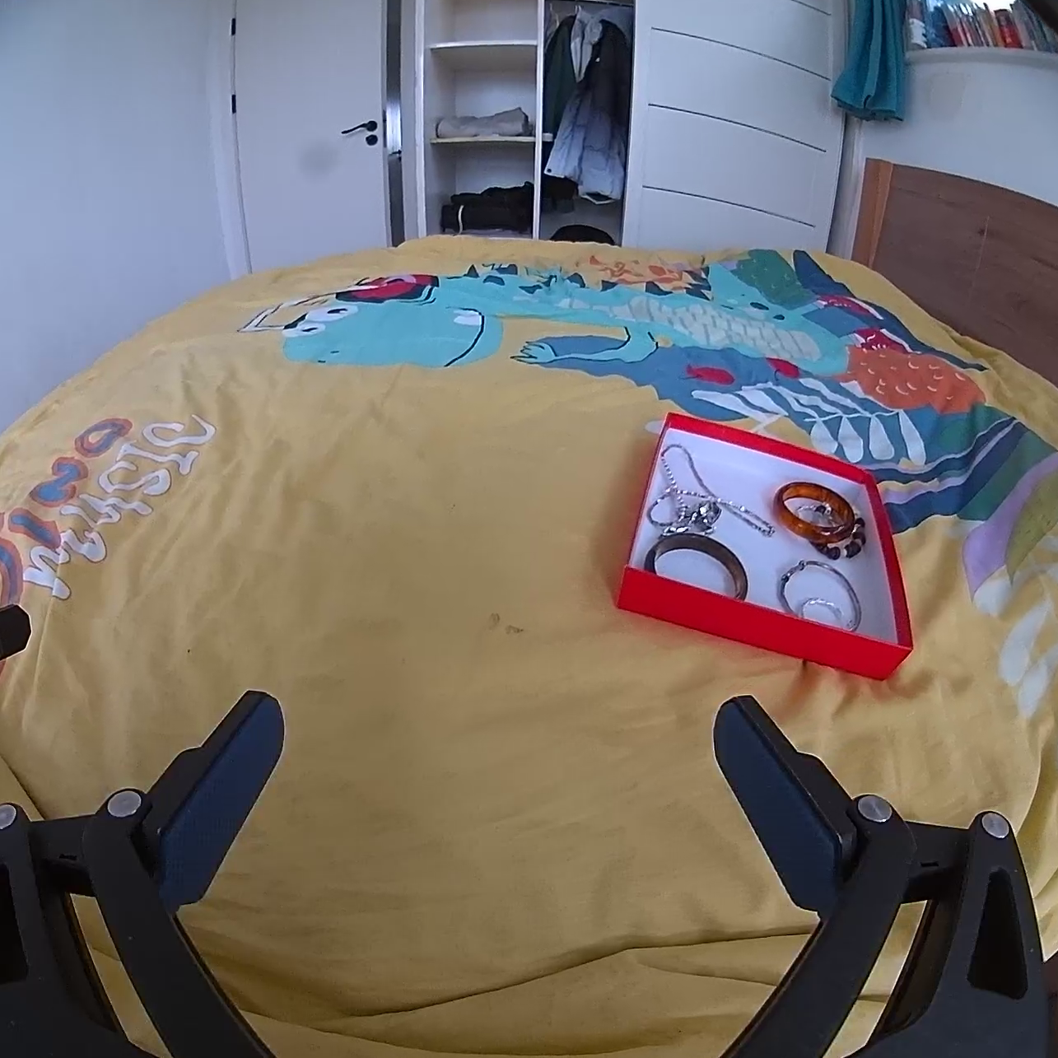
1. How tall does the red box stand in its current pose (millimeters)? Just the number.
30
